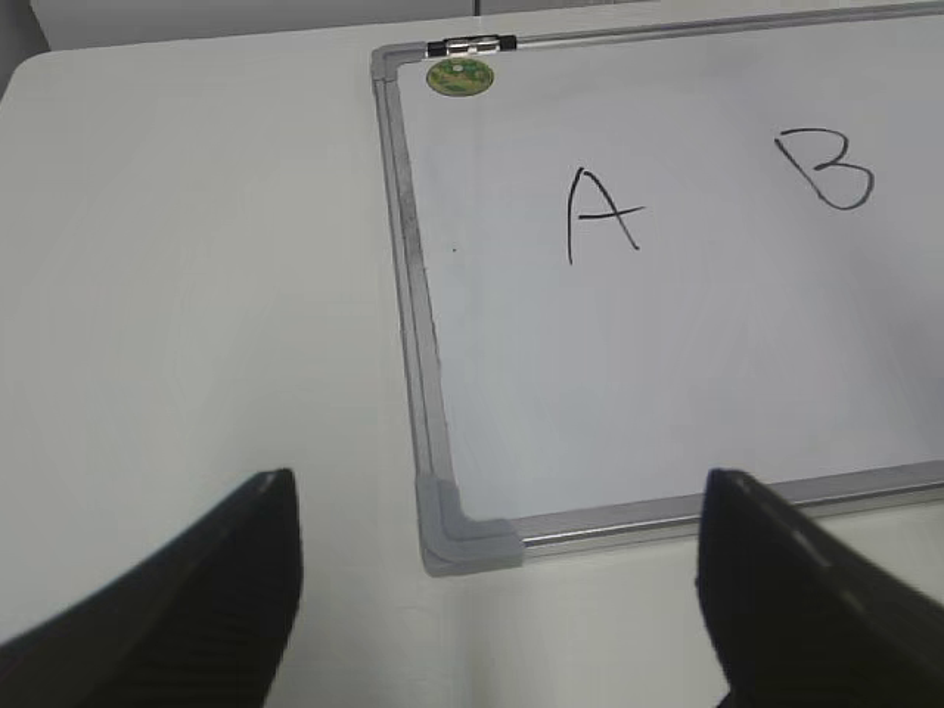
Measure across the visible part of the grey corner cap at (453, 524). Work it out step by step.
Real size ≈ 4.0 cm
Opposite edges: (419, 527), (501, 520)
Size in pixels = √((501 − 419)² + (527 − 520)²) = 82 px
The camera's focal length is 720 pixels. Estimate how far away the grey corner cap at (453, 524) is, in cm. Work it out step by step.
Distance from the camera = focal length × real size ÷ size in pixels = 720 × 4.0 ÷ 82 = 35.1 cm
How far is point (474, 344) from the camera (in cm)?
42.3
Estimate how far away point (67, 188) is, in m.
0.507
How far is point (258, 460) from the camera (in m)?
0.378
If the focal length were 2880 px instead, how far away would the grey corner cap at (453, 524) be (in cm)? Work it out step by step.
Distance from the camera = focal length × real size ÷ size in pixels = 2880 × 4.0 ÷ 82 = 140.5 cm
